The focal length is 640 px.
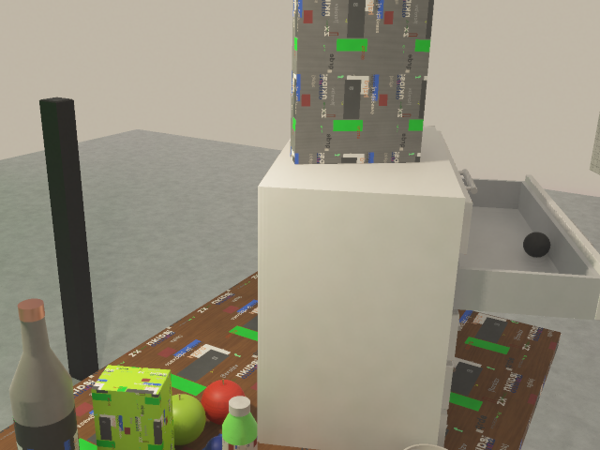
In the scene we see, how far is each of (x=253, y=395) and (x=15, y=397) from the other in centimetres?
44.4

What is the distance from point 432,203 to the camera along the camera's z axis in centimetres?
84.2

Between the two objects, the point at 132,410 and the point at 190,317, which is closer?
the point at 132,410

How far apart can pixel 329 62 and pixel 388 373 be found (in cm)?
46.3

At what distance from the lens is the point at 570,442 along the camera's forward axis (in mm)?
2089

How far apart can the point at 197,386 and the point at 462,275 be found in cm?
53.2

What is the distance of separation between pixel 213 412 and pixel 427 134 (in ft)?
2.118

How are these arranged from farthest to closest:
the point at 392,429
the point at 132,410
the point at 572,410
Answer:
the point at 572,410, the point at 392,429, the point at 132,410

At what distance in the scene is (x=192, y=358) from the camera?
4.037 ft

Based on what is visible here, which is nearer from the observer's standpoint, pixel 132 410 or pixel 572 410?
pixel 132 410

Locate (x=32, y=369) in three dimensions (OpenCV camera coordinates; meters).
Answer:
(-0.330, 0.178, 0.779)

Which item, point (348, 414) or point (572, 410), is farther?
point (572, 410)

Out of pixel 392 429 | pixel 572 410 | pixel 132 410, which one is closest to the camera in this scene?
pixel 132 410

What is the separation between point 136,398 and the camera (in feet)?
2.794

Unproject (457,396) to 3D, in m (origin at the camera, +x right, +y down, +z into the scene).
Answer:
(0.280, 0.303, 1.139)

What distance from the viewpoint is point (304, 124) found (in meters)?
0.966

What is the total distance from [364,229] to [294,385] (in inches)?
10.66

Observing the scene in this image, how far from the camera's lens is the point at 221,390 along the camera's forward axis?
1.021 meters

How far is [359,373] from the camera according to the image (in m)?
0.939

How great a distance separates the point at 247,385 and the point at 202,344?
17.5 centimetres

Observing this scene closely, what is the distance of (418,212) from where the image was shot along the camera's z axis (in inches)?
33.39

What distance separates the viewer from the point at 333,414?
968mm

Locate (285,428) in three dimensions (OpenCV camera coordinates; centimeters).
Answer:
(-2.2, 31.5, 98.7)
